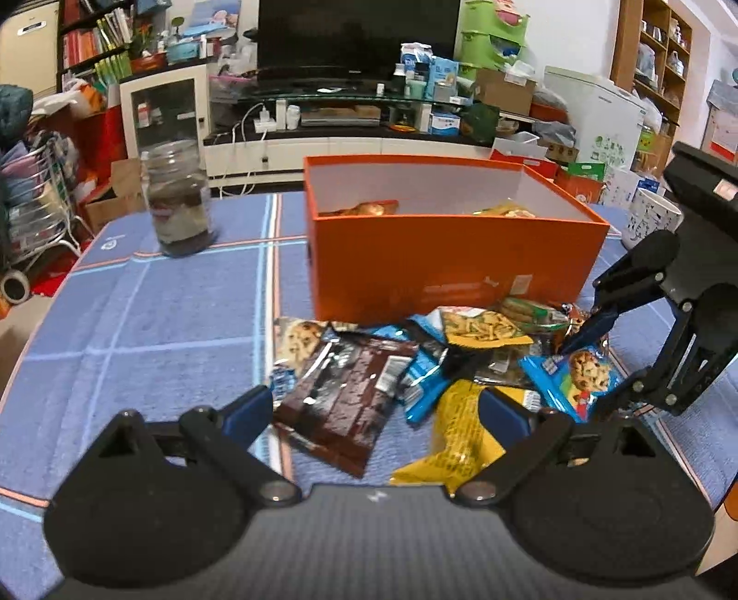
Question: What's the distance from my viewpoint to the spot at pixel (640, 393)?
(a) 9.5 inches
(b) 6.6 inches
Answer: b

Question: Pick the nearer of the spot at pixel (498, 45) and the blue checked bench located at (139, 333).
(a) the spot at pixel (498, 45)
(b) the blue checked bench located at (139, 333)
Answer: b

Question: What's the camera depth reading for the spot at pixel (597, 56)?
(a) 31.7 inches
(b) 64.0 inches
Answer: b

Question: Distance from camera: which is greater, the open orange cardboard box located at (443, 259) or the spot at pixel (502, 428)?
(a) the spot at pixel (502, 428)
(b) the open orange cardboard box located at (443, 259)
Answer: b

Question: Is the spot at pixel (614, 290) in excess of 7 inches from the lens?
(a) No
(b) Yes
Answer: b

Question: Roughly how far is the spot at pixel (597, 56) from the open orange cardboard box located at (443, 259) in the actual scene?
(a) 220.0 inches
(b) 107.9 inches
(c) 448.7 inches
(d) 914.8 inches
Answer: b

Question: Which one is less deep in the scene, the spot at pixel (444, 85) or the spot at pixel (178, 181)?
(a) the spot at pixel (178, 181)
(b) the spot at pixel (444, 85)
Answer: a

